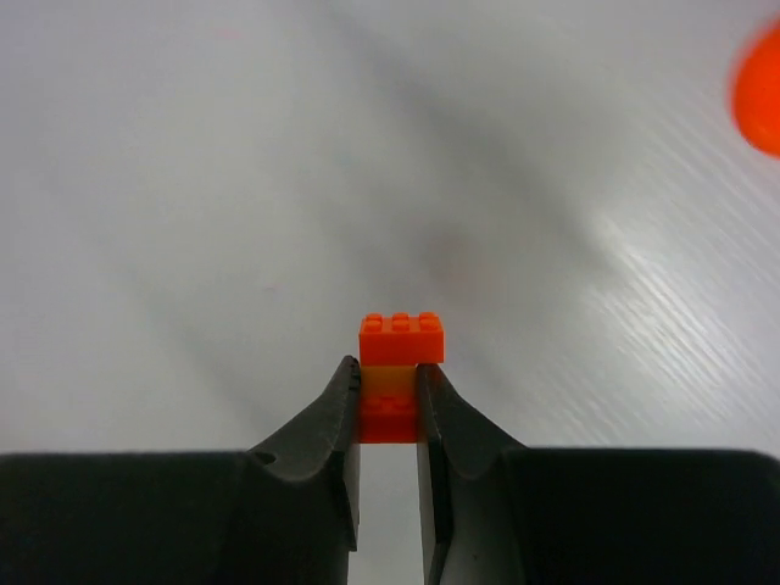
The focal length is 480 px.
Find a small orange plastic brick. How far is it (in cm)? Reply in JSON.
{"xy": [399, 340], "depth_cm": 13.6}
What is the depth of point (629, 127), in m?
0.167
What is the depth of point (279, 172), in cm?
20.6
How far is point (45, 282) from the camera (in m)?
0.255
